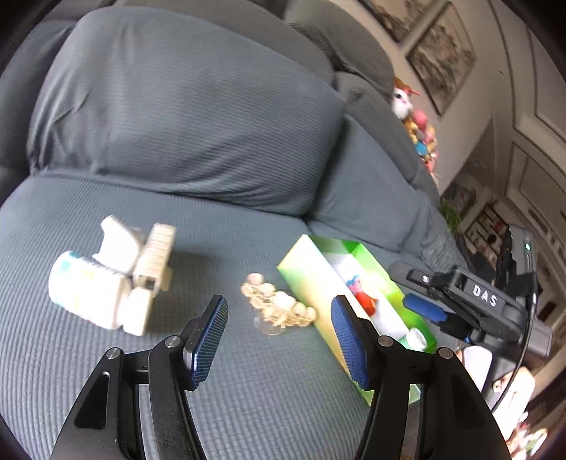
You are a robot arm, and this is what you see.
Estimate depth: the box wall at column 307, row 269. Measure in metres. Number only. 0.290
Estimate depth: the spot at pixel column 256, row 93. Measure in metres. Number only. 0.320
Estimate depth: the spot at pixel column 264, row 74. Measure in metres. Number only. 0.312
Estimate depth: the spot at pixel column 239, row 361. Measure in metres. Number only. 0.193
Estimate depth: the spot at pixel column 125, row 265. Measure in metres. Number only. 0.180
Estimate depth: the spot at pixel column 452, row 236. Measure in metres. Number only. 1.250
